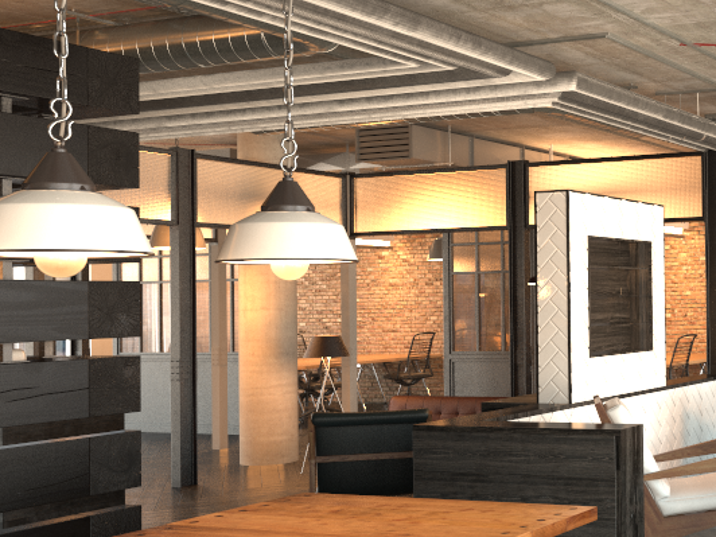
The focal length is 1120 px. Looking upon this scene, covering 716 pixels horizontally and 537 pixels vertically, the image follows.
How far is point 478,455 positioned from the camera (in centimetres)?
572

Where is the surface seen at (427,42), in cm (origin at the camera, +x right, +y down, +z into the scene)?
(33, -113, 586)

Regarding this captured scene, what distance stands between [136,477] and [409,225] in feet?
17.1

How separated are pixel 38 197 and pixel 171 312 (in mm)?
7589

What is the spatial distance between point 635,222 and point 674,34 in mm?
1326

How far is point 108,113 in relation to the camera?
6.68 m

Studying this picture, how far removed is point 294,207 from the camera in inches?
129

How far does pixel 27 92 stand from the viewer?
6.19 meters

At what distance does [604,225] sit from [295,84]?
77.8 inches

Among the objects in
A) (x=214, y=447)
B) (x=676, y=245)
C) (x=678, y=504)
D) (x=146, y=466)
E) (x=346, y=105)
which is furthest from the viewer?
(x=676, y=245)

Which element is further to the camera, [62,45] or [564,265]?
[564,265]

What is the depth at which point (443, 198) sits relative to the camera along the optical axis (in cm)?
1109

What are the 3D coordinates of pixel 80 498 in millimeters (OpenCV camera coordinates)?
(-1265, 1137, 6395)

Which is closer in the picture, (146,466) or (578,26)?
(578,26)

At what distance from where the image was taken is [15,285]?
241 inches

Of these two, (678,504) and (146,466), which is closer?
(678,504)

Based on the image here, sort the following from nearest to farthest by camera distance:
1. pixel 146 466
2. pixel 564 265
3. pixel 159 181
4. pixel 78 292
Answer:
pixel 78 292 → pixel 564 265 → pixel 159 181 → pixel 146 466

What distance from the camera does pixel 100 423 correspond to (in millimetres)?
6493

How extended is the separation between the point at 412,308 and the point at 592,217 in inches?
408

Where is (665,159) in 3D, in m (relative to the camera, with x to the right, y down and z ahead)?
(2.55, -0.97, 9.60)

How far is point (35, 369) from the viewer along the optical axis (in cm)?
618

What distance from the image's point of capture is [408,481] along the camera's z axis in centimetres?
741

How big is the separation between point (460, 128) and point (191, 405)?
3.36 m
